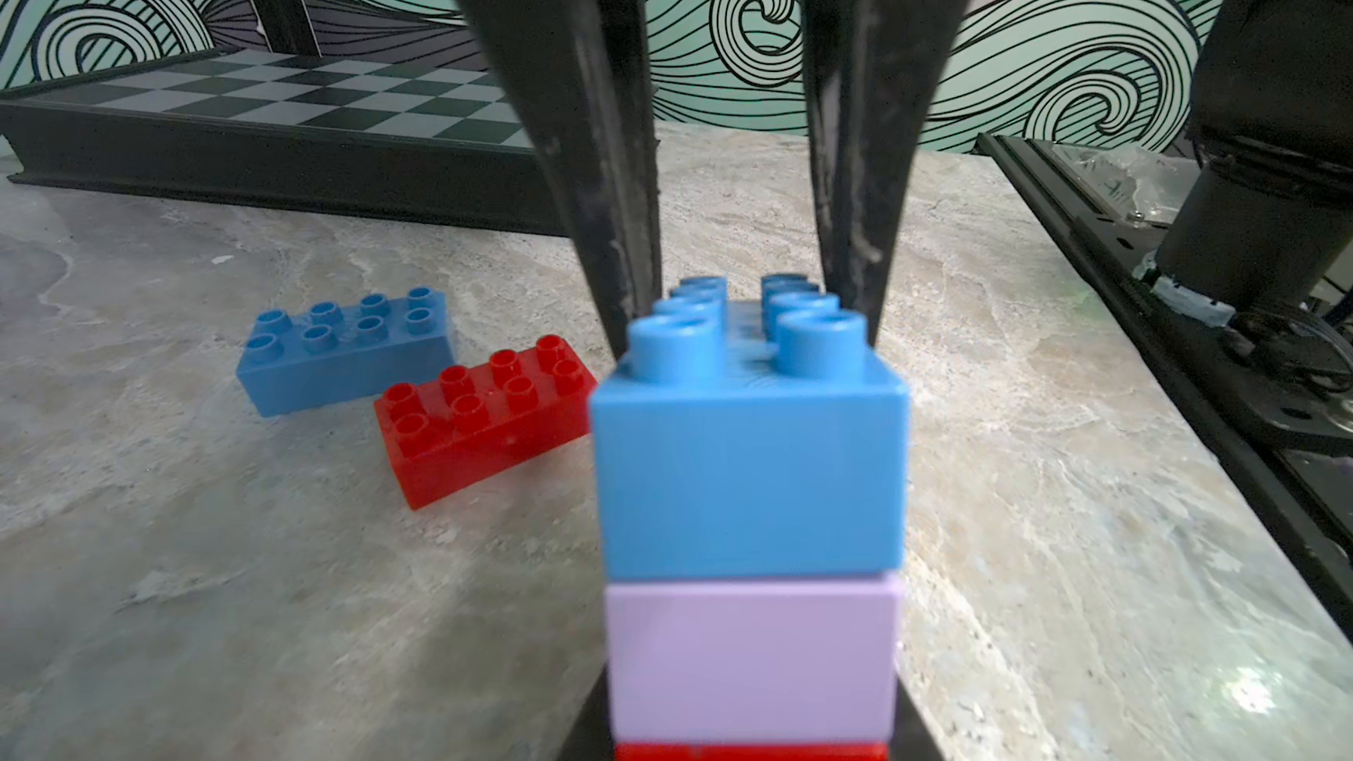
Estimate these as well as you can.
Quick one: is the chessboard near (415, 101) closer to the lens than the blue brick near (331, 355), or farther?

Farther

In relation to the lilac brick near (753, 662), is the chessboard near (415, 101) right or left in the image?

Left

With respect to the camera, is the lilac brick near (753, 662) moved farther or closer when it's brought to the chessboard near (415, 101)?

Farther

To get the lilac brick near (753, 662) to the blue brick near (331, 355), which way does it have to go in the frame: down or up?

Up

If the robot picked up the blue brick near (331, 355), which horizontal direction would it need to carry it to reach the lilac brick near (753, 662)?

Right

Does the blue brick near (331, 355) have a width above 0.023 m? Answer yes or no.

Yes

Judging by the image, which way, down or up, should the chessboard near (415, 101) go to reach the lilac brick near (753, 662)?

Down

